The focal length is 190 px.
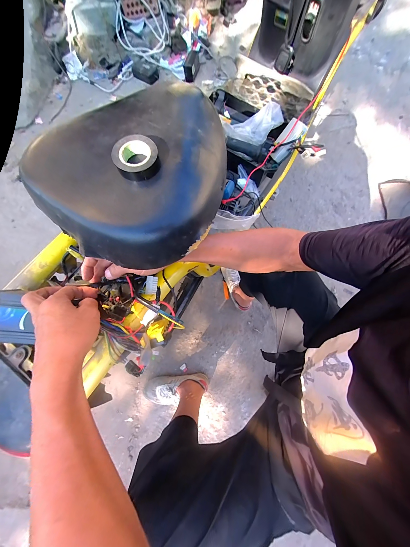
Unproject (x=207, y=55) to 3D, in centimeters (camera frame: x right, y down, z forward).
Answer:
(1.2, -127.3, 112.0)

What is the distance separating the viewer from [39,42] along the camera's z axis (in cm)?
111.8

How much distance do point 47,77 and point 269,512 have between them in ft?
6.96

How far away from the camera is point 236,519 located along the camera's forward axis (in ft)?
1.15

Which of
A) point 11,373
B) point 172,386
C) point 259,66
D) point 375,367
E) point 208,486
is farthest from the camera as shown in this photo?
point 172,386

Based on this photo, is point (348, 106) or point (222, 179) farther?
point (348, 106)

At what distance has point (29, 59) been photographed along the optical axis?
1108 millimetres

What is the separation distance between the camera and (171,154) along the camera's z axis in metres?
0.26

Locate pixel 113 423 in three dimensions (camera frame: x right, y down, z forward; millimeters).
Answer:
(-378, 620, 788)

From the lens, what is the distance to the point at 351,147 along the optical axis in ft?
3.57

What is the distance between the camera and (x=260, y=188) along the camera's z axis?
0.64 metres

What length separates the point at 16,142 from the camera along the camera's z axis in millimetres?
1122

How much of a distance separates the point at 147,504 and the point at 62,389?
1.149 ft

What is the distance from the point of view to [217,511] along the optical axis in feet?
1.15

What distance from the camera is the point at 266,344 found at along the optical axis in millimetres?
842

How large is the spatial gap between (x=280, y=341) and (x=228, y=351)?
36.7 centimetres

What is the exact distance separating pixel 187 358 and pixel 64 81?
71.03 inches

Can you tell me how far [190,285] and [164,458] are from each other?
0.46 meters

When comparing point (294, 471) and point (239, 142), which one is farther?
point (239, 142)

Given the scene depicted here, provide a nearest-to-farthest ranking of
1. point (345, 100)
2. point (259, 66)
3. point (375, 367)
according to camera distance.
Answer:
1. point (375, 367)
2. point (259, 66)
3. point (345, 100)

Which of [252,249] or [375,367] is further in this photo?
[252,249]

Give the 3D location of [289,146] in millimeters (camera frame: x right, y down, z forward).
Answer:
(254, -384, 579)

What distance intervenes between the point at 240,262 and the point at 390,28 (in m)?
2.25
